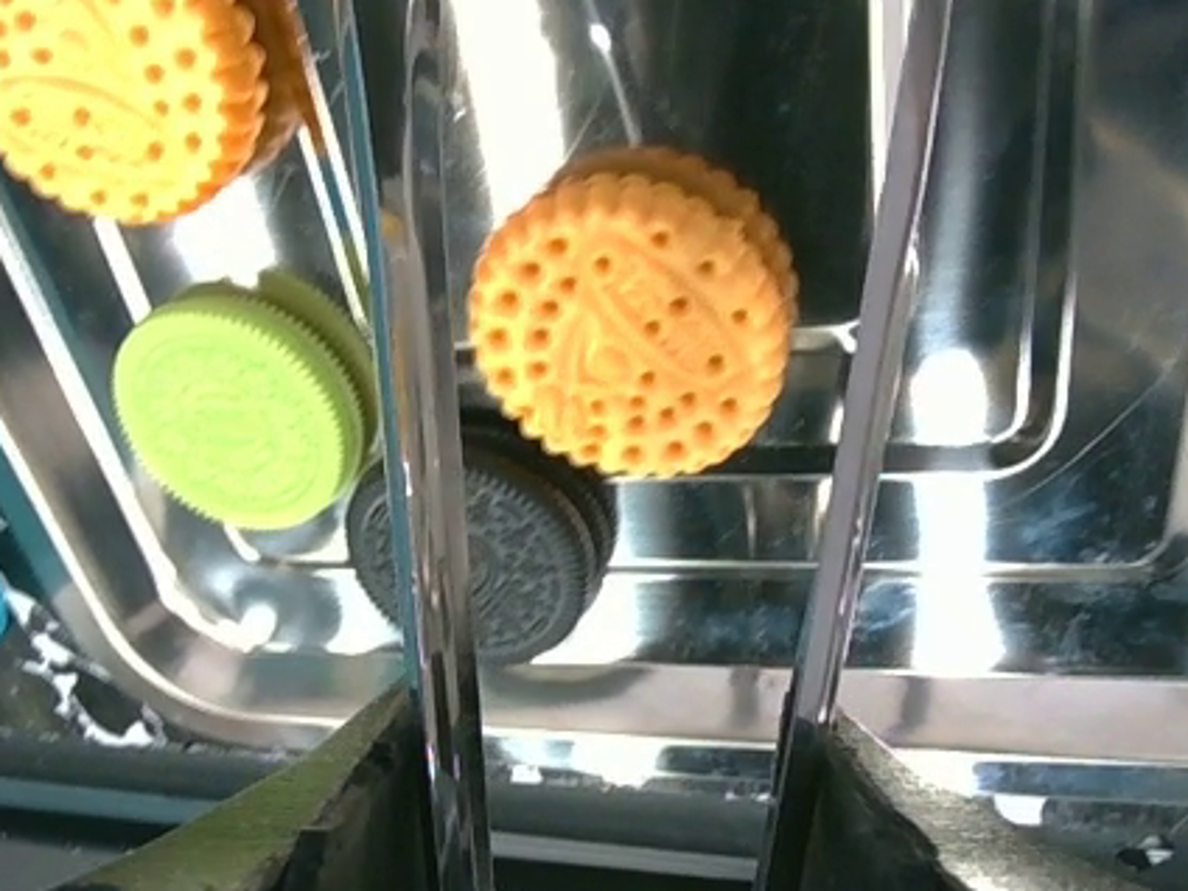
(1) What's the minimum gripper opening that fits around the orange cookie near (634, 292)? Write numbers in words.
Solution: Forty-seven millimetres
